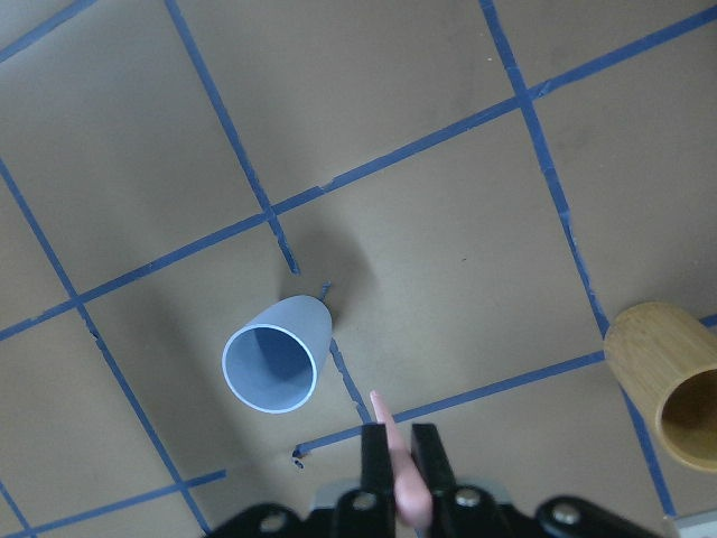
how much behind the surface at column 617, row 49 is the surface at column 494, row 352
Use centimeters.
8.3 centimeters
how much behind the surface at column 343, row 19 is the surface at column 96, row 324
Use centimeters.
12.0 centimeters
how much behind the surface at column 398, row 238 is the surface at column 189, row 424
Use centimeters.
9.3 centimeters
